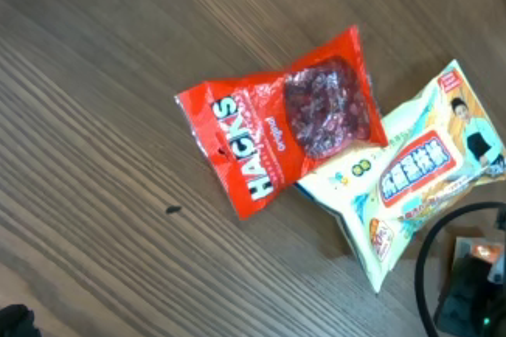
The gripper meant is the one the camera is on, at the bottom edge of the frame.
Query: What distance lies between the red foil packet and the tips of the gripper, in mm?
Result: 319 millimeters
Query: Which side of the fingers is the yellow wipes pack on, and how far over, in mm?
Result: Right by 88 millimeters
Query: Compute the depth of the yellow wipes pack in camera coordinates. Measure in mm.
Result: 471 millimeters
